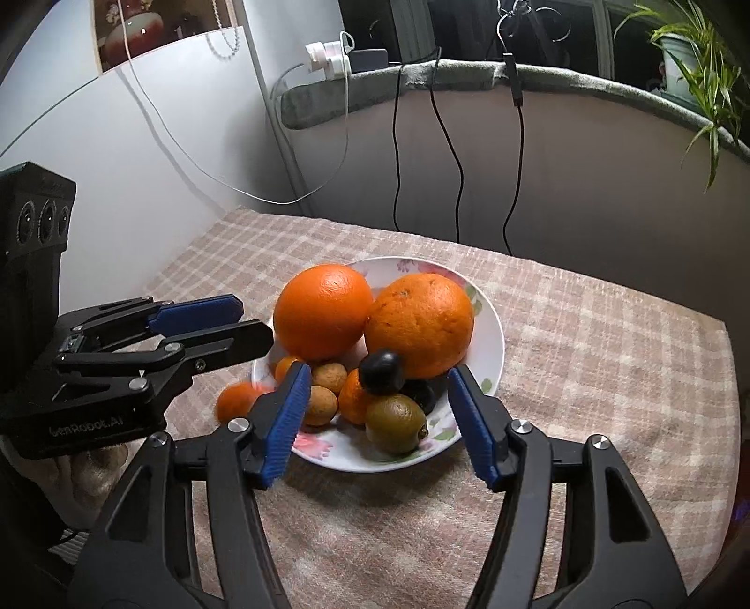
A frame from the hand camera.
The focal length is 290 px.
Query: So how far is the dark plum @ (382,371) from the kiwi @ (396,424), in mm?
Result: About 29mm.
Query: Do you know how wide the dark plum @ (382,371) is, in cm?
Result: About 2.4cm.
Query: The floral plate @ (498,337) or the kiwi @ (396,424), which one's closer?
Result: The kiwi.
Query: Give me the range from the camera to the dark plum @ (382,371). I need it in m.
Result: About 0.147m.
